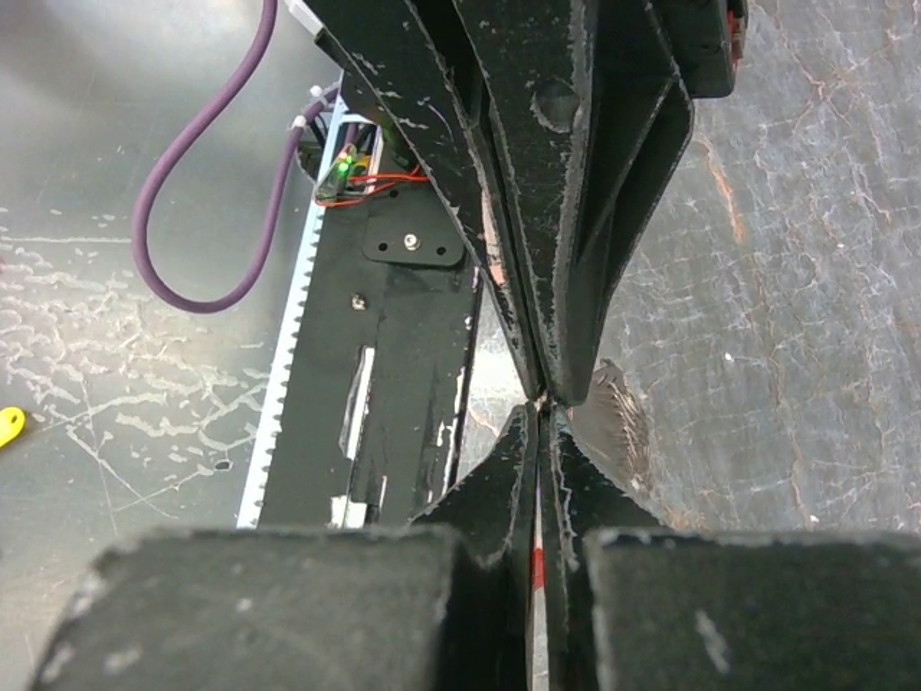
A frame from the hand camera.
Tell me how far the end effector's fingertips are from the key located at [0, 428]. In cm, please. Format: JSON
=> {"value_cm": 43.5}
